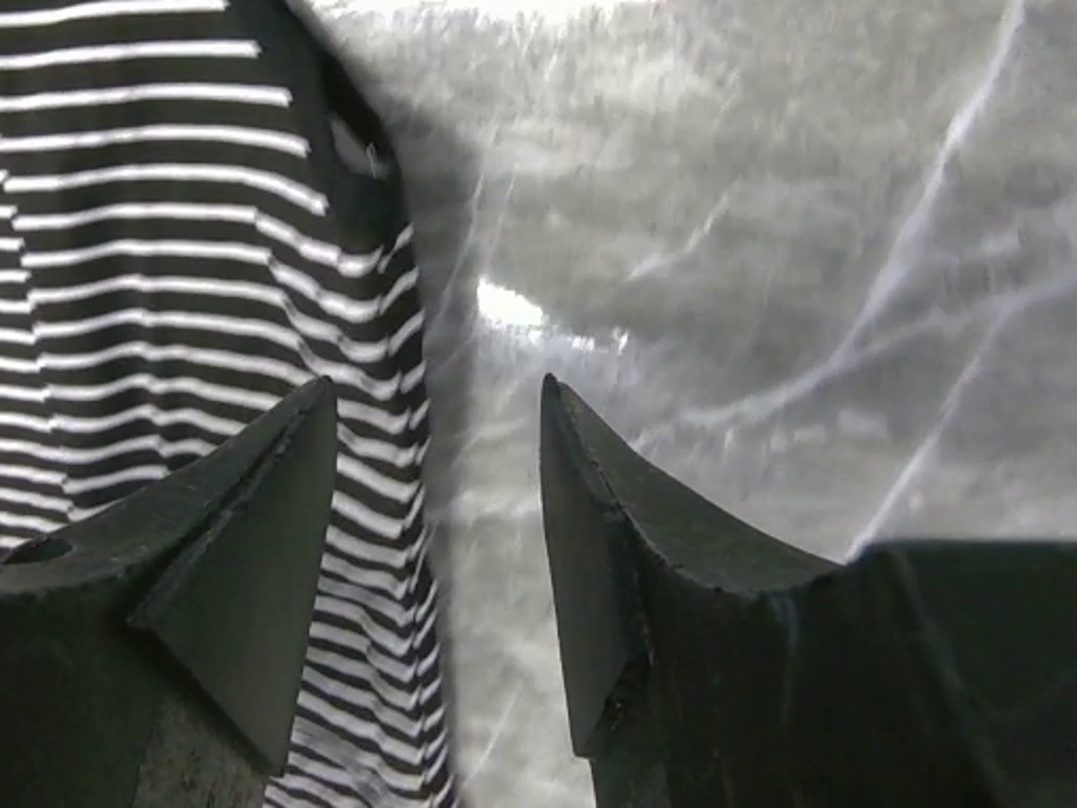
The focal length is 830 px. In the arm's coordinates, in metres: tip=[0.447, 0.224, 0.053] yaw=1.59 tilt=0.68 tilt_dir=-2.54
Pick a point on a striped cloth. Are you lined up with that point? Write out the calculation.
Striped cloth: at (111, 236)
Spot straight below the gripper: (509, 331)
Error right in the image ≈ -0.106 m
Error up in the image ≈ 0.012 m
Image right, in the arm's axes = (cos(yaw), sin(yaw)) = (cos(1.59), sin(1.59)) = (-0.019, 1.000)
Image up, in the arm's axes = (-sin(yaw), cos(yaw)) = (-1.000, -0.019)
Move = error right · image right + error up · image up = -0.106 · (-0.019, 1.000) + 0.012 · (-1.000, -0.019) = (-0.010, -0.106) m
New position = tip + move = (0.447, 0.224) + (-0.010, -0.106) = (0.437, 0.118) m
Length of the move = √((-0.010)² + (-0.106)²) = 0.106 m
Lined up (within 0.02 m)? 0.106 ≥ 0.02, so no
